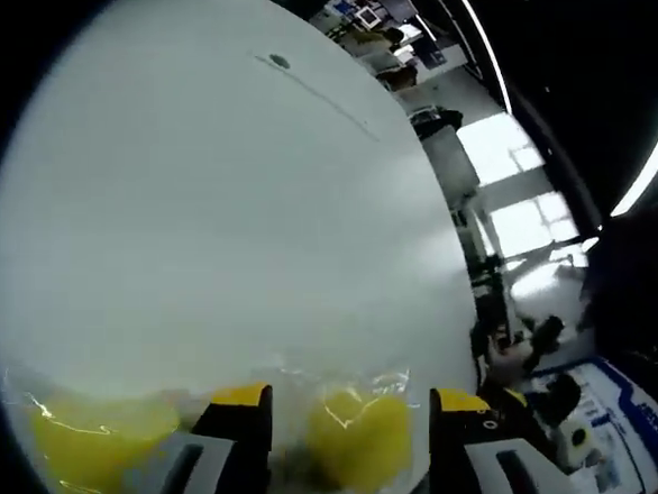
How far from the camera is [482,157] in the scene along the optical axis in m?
3.742

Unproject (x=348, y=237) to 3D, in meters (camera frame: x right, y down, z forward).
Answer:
(0.019, -0.009, 0.237)

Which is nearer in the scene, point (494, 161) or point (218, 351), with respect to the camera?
point (218, 351)

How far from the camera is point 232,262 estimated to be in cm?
13.9

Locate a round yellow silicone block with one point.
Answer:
(357,441)

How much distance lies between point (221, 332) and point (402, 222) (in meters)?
0.311

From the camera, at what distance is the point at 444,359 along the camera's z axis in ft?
1.038

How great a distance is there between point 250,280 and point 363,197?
19.3 cm

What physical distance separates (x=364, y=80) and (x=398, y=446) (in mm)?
835

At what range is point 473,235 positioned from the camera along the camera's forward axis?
173.1 centimetres

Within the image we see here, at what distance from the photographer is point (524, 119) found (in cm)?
291.1

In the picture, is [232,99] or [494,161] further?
[494,161]

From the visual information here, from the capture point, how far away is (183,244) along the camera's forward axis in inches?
4.67

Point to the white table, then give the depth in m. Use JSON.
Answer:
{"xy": [204, 209], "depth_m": 0.136}

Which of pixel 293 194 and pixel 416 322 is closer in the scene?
pixel 293 194

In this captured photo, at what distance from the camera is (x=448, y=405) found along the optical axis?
0.074m

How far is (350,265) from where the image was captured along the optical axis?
22.3 cm

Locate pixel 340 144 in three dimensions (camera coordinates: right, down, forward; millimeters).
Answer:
(13, -141, 303)

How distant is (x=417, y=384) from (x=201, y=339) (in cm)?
24.7
